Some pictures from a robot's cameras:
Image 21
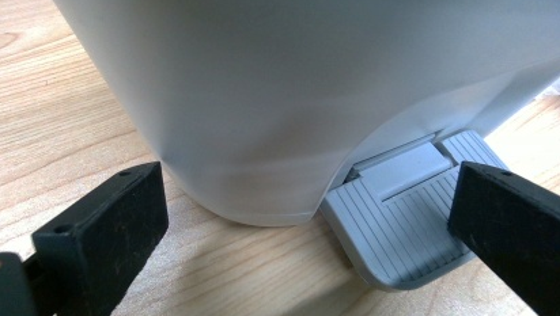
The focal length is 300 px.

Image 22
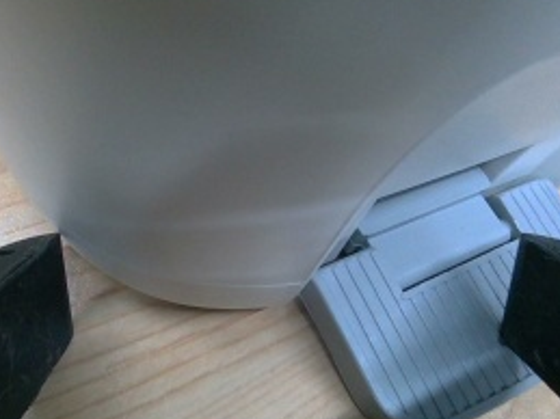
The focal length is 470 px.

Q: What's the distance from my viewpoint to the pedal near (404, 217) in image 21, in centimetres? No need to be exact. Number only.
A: 9
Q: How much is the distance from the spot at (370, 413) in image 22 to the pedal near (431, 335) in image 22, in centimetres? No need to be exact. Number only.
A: 2
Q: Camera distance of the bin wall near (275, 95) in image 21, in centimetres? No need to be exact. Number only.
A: 5
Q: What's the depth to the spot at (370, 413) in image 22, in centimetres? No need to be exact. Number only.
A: 10
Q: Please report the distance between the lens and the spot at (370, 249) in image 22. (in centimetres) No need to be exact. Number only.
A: 10
